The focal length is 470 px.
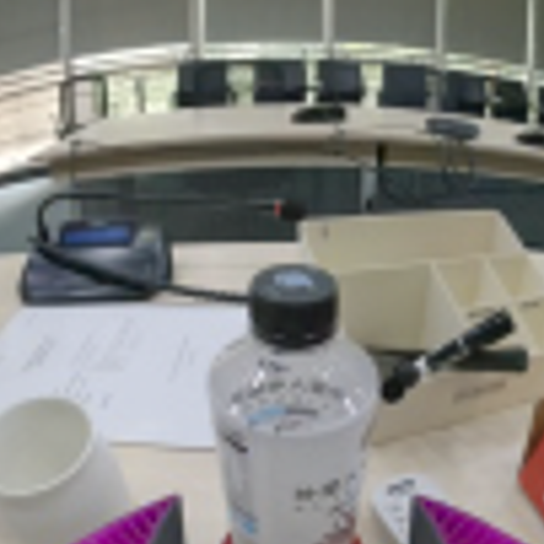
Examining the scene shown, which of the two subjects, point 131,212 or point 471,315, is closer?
point 471,315

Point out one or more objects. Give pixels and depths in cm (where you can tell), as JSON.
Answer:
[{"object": "white cup", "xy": [51, 471]}, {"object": "dark bag", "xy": [99, 255], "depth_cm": 57.2}, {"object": "larger cardboard box", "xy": [444, 282], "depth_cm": 38.9}, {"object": "clear water bottle", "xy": [293, 438]}]

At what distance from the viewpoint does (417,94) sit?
402.6 centimetres

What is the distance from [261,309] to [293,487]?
69 mm

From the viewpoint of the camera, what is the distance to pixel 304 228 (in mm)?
419

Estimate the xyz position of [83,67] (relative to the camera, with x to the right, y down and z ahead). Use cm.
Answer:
(-198.3, -219.2, 432.5)

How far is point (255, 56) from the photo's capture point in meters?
4.597

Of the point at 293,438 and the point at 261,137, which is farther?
the point at 261,137

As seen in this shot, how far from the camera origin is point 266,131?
1.598 metres

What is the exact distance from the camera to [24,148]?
14.982ft

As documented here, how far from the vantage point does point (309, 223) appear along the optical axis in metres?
0.419

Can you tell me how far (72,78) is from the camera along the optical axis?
13.791 ft

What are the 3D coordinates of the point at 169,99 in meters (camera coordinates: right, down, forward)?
(-1.058, -1.789, 4.546)

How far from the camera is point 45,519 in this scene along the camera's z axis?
0.204m

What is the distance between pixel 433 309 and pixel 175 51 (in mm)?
4807

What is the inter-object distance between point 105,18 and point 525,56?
488.0 cm

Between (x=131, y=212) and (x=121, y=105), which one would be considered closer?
(x=131, y=212)

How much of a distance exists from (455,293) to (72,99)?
15.799ft
